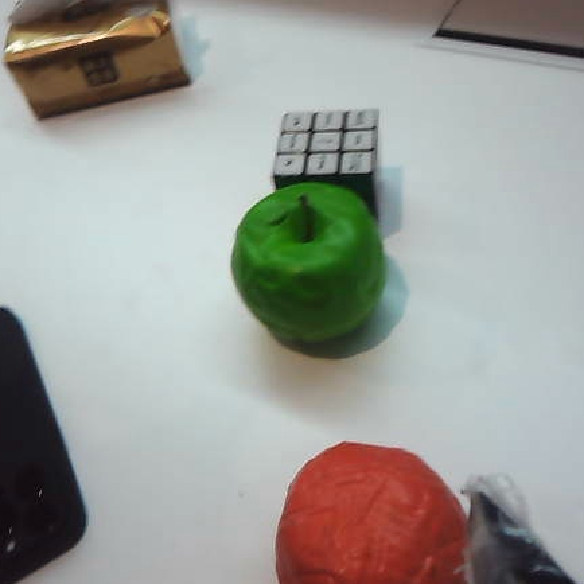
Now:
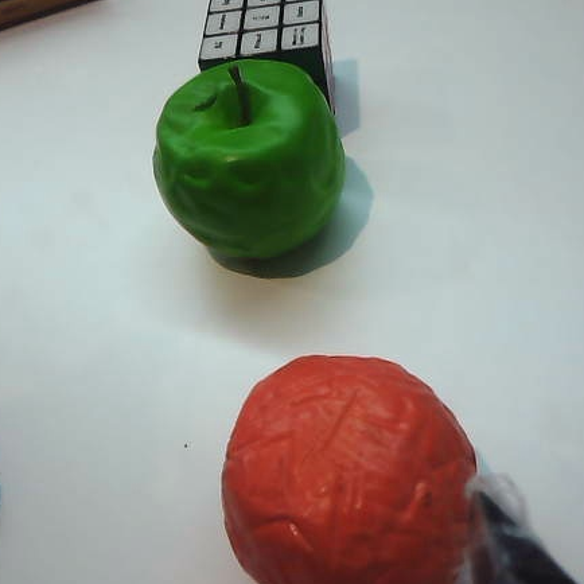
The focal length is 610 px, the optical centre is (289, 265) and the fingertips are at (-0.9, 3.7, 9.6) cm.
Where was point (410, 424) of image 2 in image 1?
[424, 511]
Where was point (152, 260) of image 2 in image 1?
[221, 331]
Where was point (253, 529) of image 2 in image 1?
[300, 576]
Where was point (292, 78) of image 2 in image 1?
[349, 205]
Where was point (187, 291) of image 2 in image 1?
[249, 362]
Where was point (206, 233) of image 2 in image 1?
[270, 321]
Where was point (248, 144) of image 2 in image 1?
[310, 259]
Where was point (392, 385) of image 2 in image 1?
[413, 478]
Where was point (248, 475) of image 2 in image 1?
[299, 535]
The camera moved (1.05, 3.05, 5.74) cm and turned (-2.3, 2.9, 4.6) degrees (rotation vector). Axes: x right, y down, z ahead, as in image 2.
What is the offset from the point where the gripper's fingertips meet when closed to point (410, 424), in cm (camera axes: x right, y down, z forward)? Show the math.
Match in image 1: (424, 511)
Lens distortion: small
Without the rotation = (424, 511) rotated by (2.3, -2.9, -4.6) degrees = (408, 471)
Shift in y = 471 - 424 = 47 px
Pixels from centre = 471 - 265 = 206 px
Depth = (focal length × move down - pixels from centre × move ahead) / shift = (610 × 3.05 - 206 × 5.74) / 47 = (1860.5 - 1182.44) / 47 = 678.06 / 47 = 14.4 cm
Right of the camera = (x - centre x) × depth / focal length = (410 - 289) × 14.4 / 610 = 2.9 cm
Down from the camera = (y - centre y) × depth / focal length = (424 - 265) × 14.4 / 610 = 3.8 cm
From the fingertips = (right, down, depth) - fingertips = (2.9, 3.8, 14.4) - (-0.9, 3.7, 9.6) = (3.8, 0.1, 4.8) cm
Would the fingertips close on that exact spot? no
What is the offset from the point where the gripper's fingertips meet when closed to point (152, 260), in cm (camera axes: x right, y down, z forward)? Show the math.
Match in image 1: (221, 331)
Lens distortion: small
Without the rotation = (221, 331) rotated by (2.3, -2.9, -4.6) degrees = (194, 313)
Shift in y = 313 - 260 = 53 px
Pixels from centre = 313 - 265 = 48 px
Depth = (focal length × move down - pixels from centre × move ahead) / shift = (610 × 3.05 - 48 × 5.74) / 53 = (1860.5 - 275.52) / 53 = 1584.98 / 53 = 29.9 cm
Right of the camera = (x - centre x) × depth / focal length = (152 - 289) × 29.9 / 610 = -6.7 cm
Down from the camera = (y - centre y) × depth / focal length = (260 - 265) × 29.9 / 610 = -0.2 cm
From the fingertips = (right, down, depth) - fingertips = (-6.7, -0.2, 29.9) - (-0.9, 3.7, 9.6) = (-5.8, -3.9, 20.3) cm
Would the fingertips close on that exact spot? no
